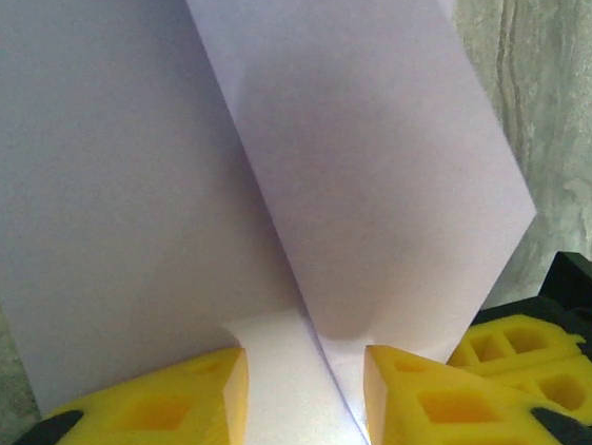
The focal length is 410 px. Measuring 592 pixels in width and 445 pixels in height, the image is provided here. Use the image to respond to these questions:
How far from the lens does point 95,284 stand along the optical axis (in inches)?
2.66

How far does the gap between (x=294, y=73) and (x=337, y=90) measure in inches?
0.45

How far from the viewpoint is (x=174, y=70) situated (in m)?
0.064

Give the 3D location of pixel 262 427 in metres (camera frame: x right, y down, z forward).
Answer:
(-0.009, 0.053, 0.107)

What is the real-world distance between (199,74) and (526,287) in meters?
0.191

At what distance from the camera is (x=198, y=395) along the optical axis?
69 millimetres

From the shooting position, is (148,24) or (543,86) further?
(543,86)

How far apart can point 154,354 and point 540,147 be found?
15.4cm

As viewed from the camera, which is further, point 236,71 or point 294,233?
point 294,233

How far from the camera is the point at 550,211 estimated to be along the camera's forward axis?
18.6 cm

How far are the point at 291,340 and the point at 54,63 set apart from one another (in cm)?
7.6

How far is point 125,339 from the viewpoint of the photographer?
0.074 metres

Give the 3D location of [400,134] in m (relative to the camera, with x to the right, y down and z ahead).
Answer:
(0.025, -0.021, 0.097)

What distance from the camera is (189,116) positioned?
0.068 metres

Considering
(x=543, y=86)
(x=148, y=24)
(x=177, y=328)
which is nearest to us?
(x=148, y=24)

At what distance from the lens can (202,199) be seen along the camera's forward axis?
75 millimetres

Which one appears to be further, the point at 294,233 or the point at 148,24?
the point at 294,233

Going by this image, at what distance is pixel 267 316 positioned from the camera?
0.095 meters

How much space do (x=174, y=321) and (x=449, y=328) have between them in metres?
0.082

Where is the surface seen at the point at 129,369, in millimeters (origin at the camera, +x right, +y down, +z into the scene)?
(-31, 27, 77)

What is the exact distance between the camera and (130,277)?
0.071 metres

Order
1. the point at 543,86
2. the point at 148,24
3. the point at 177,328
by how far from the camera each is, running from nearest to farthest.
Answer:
1. the point at 148,24
2. the point at 177,328
3. the point at 543,86
